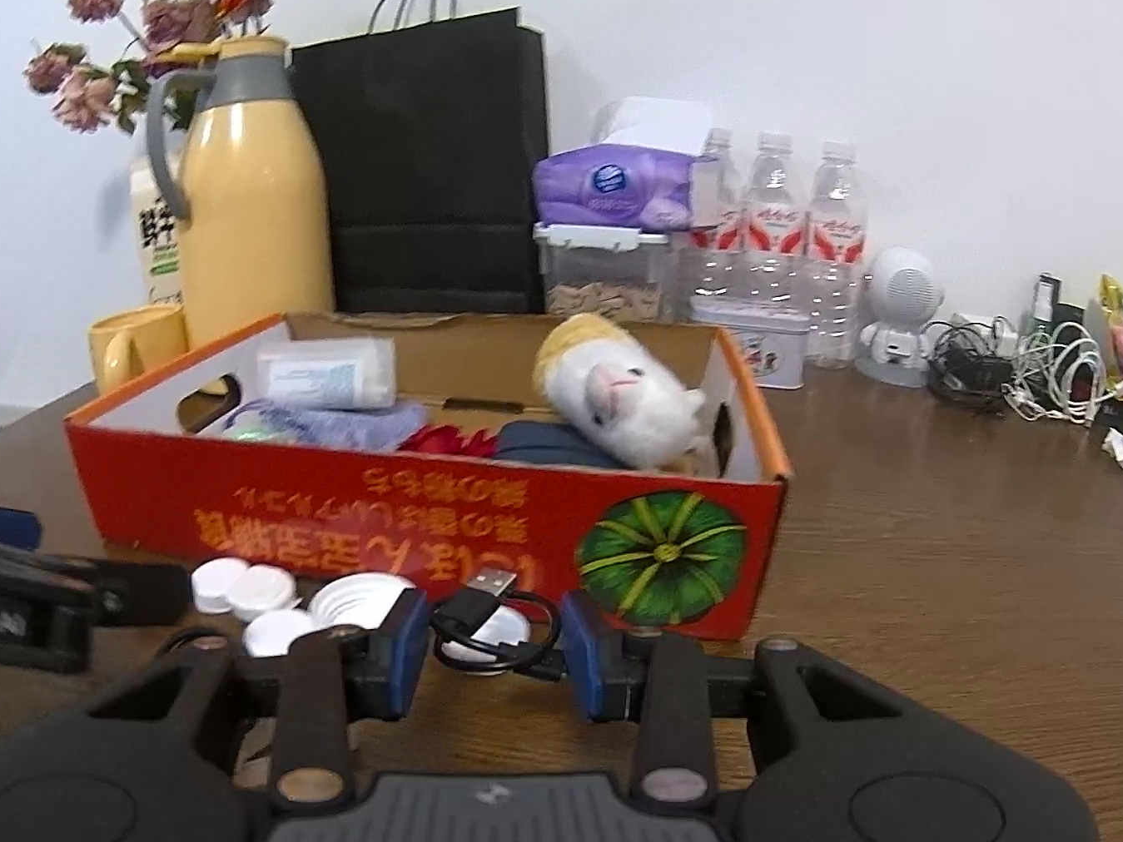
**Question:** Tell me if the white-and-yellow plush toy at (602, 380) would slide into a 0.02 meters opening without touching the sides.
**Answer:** Nope

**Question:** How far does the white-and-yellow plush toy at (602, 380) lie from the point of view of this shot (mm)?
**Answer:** 270 millimeters

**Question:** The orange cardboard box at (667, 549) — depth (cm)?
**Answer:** 21 centimeters

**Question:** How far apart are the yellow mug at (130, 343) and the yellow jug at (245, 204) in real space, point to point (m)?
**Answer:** 0.15 meters

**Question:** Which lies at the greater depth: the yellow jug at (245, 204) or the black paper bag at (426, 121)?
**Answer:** The black paper bag

